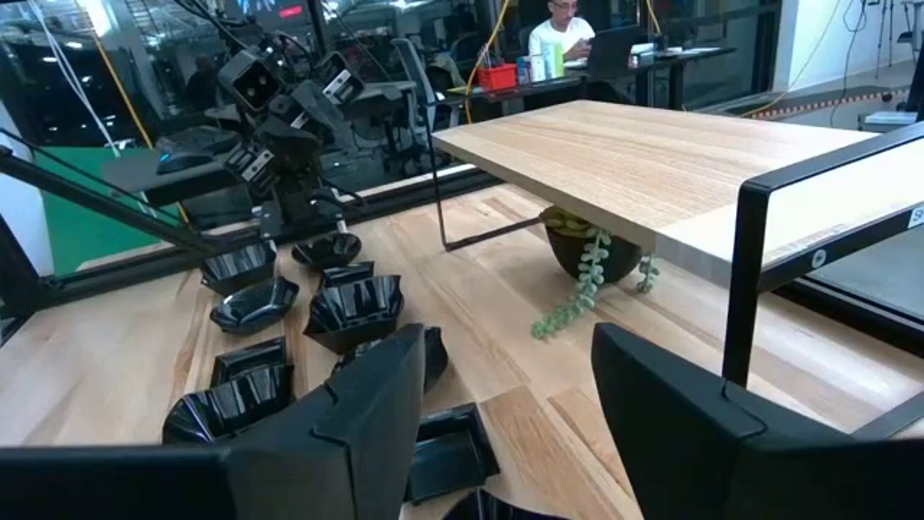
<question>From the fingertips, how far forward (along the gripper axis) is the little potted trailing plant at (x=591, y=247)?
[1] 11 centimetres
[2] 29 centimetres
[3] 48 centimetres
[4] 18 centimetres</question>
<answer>2</answer>
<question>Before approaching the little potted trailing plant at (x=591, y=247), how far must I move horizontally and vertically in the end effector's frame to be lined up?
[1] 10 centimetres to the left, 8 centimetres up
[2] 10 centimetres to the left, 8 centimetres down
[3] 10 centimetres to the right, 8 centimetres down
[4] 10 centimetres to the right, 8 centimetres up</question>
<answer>3</answer>
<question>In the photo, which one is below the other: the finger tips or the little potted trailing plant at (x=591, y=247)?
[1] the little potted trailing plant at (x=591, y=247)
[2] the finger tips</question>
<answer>2</answer>
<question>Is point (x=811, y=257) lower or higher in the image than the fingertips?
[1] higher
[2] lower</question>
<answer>1</answer>
